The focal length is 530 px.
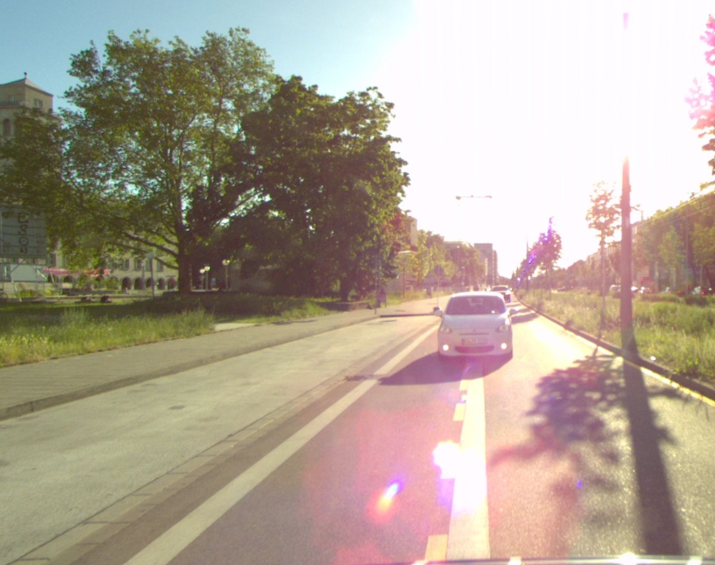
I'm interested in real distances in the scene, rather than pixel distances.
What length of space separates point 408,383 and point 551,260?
28.9 meters

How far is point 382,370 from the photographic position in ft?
38.1

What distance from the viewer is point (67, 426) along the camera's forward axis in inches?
310

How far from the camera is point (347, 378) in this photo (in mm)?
10942

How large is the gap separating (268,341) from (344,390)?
22.9 feet

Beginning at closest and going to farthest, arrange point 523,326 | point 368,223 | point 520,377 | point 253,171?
1. point 520,377
2. point 523,326
3. point 368,223
4. point 253,171

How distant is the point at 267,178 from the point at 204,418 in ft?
98.2

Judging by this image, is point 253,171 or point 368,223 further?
point 253,171

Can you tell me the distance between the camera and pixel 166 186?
4386cm

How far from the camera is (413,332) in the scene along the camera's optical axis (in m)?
20.5

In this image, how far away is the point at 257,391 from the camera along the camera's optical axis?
383 inches

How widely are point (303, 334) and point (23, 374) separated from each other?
840 centimetres

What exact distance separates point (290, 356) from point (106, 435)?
7083 mm

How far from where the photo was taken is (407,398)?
8515 millimetres

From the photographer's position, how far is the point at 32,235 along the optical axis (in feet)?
151

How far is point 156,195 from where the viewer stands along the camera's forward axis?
43978 millimetres

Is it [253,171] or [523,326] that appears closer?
[523,326]

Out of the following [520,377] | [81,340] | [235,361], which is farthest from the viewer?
[81,340]

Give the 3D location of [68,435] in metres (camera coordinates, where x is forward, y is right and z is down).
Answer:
(7.41, -3.11, 1.78)

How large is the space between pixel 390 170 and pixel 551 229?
12310 millimetres

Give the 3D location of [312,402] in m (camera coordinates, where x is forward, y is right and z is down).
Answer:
(8.76, -0.56, 1.86)

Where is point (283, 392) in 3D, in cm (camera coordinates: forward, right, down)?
(966, -107, 185)

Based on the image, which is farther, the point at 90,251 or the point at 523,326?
the point at 90,251
